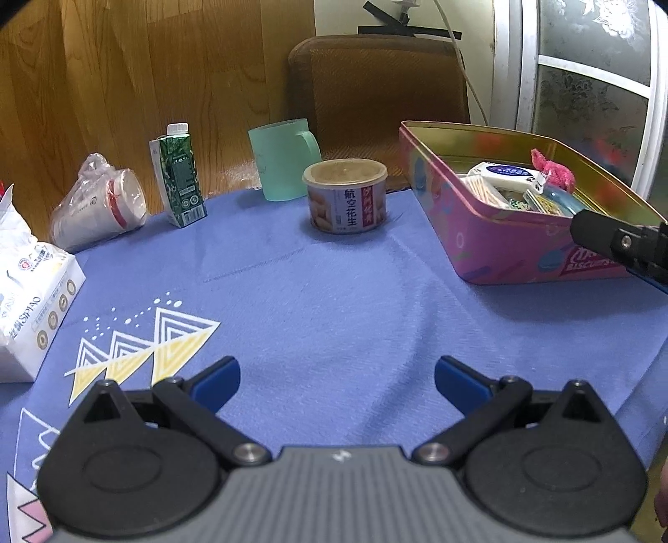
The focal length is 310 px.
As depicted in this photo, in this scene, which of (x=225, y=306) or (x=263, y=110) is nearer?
(x=225, y=306)

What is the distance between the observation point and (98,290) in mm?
265

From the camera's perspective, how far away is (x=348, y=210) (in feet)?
0.97

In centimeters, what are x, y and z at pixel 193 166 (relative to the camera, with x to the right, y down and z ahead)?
(-19.1, -15.6, 34.9)

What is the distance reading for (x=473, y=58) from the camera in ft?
1.63

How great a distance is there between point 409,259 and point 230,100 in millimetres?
393

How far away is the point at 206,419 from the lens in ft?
0.23

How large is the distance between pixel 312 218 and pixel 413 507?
0.31 meters

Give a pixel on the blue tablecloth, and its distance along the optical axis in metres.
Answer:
[334, 293], 0.243 metres

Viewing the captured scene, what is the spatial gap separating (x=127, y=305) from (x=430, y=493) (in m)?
0.29

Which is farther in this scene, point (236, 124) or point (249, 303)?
point (236, 124)

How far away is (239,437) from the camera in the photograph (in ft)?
0.21

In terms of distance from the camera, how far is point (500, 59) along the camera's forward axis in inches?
19.32

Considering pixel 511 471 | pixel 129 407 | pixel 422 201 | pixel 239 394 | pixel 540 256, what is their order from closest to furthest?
pixel 511 471
pixel 129 407
pixel 239 394
pixel 540 256
pixel 422 201

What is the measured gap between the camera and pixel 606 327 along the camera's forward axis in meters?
0.20

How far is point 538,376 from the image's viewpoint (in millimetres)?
172

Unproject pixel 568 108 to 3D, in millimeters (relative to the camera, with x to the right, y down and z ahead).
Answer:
(471, -371, 436)

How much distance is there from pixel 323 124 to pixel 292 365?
1.366 feet

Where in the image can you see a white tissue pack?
(34, 301)
